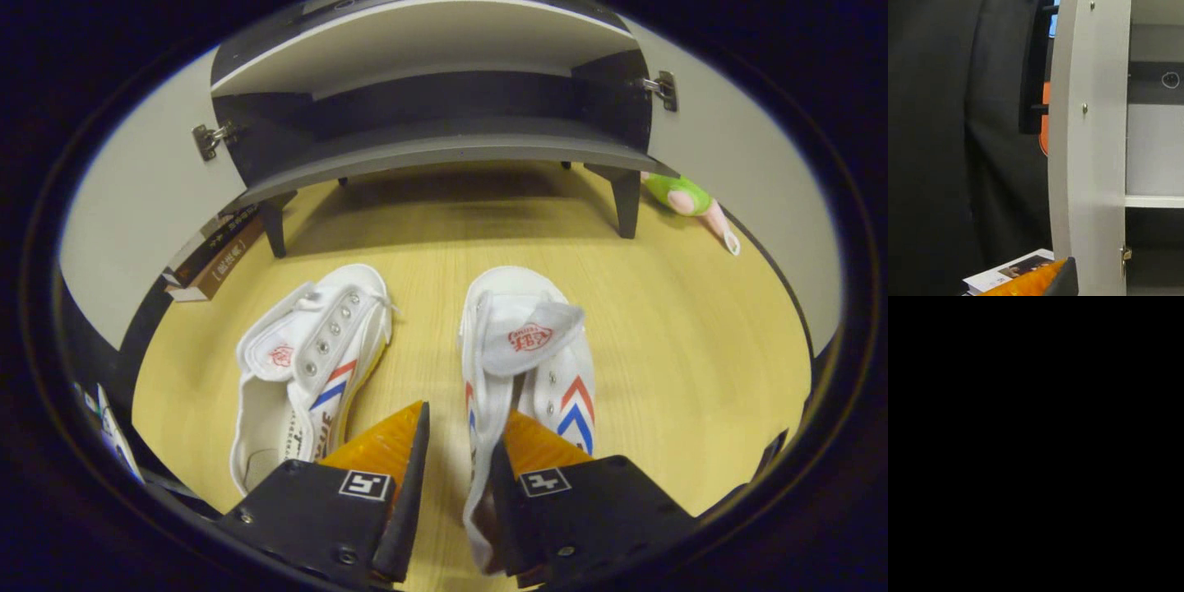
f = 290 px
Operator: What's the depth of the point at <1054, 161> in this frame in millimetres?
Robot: 192 mm
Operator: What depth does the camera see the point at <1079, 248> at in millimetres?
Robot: 209 mm
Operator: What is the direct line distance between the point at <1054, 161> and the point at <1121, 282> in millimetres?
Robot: 301 mm
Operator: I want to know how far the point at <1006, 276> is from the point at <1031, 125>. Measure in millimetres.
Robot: 499 mm
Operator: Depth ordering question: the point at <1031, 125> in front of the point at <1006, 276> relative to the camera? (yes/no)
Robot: yes
